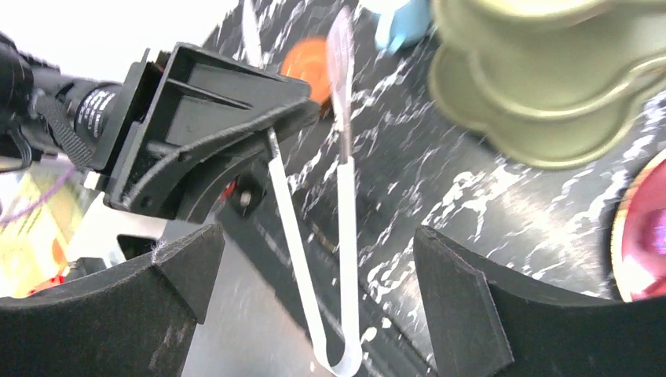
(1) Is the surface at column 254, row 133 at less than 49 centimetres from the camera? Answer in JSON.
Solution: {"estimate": true}
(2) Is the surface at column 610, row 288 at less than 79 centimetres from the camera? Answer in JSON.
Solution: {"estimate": true}
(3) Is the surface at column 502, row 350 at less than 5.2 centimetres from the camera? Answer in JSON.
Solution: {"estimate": false}
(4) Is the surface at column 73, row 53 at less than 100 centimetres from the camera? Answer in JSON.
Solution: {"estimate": true}
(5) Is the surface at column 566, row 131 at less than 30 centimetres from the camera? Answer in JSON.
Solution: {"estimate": false}
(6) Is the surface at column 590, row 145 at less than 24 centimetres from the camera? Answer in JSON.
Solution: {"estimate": false}
